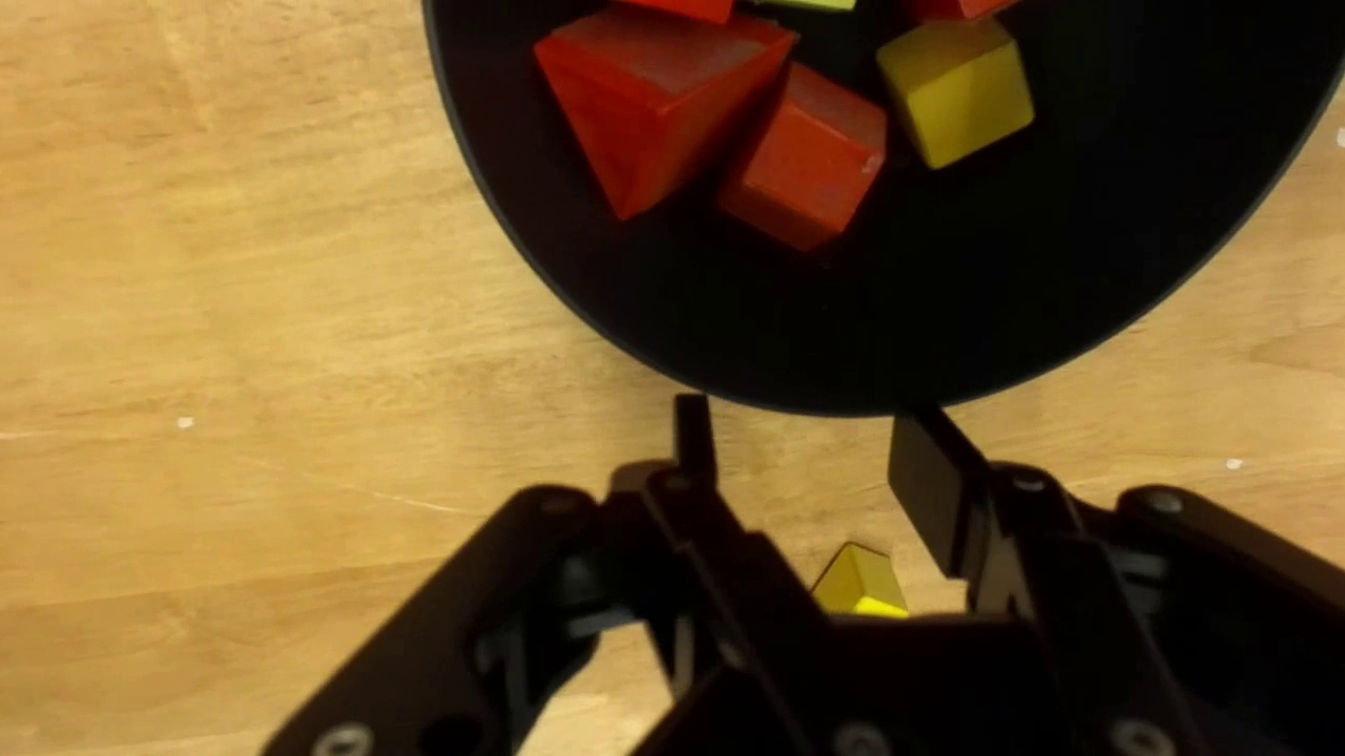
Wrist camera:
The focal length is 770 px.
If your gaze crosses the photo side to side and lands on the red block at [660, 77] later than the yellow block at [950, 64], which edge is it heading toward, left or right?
left

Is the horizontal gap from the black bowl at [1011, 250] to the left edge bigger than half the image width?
yes

